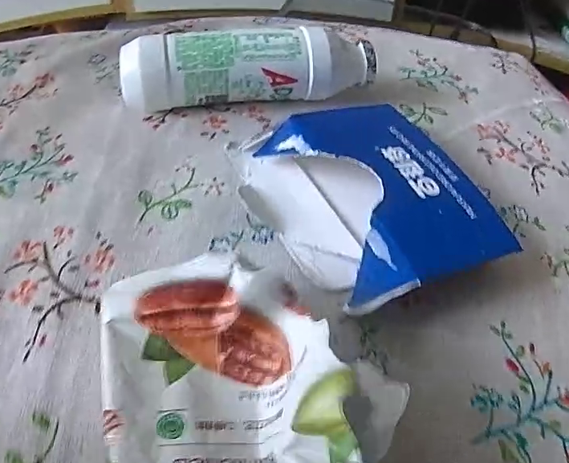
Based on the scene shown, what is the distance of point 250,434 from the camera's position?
10.7cm

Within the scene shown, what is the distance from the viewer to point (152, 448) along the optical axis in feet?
0.34

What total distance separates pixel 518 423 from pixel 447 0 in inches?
26.32

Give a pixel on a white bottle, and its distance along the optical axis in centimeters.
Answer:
(229, 67), 21.0 centimeters

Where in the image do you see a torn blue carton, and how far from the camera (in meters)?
[414, 196], 0.164 meters

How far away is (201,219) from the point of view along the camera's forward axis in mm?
178

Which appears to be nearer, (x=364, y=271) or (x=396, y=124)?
(x=364, y=271)

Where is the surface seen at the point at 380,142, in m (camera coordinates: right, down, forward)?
(0.036, -0.035, 0.185)

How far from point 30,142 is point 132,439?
0.17 meters

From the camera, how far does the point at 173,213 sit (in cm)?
18.0

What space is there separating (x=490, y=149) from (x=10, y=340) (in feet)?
0.72

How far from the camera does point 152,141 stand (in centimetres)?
21.1

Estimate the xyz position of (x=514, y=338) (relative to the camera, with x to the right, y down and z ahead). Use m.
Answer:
(0.077, 0.030, 0.151)

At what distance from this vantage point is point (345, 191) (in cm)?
18.1

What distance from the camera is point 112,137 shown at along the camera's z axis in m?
0.21

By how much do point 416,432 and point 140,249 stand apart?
10.8cm

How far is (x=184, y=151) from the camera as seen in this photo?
0.21 m

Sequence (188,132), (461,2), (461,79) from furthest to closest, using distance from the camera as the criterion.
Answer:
(461,2) → (461,79) → (188,132)

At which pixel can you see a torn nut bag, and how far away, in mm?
(237, 445), 105 mm

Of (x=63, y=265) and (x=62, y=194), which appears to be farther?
(x=62, y=194)
